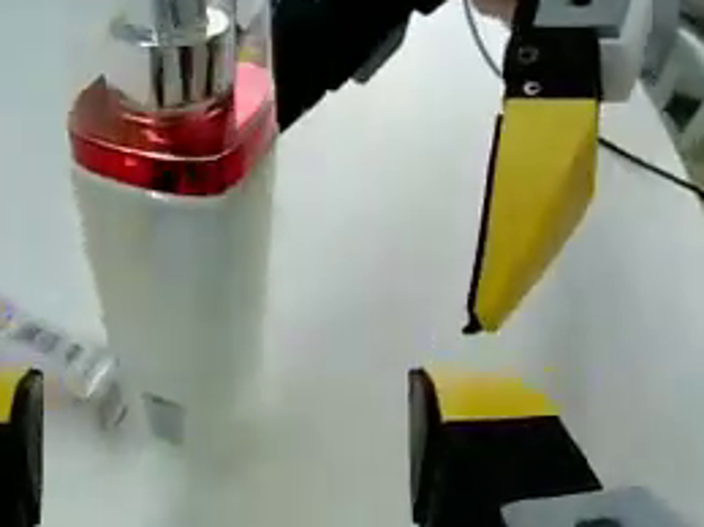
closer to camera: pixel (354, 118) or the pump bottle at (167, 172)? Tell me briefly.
Should be the pump bottle at (167, 172).

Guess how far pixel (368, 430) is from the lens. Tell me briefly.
Its depth is about 20.7 cm.

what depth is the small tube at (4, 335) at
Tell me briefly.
It's 17.6 cm away.

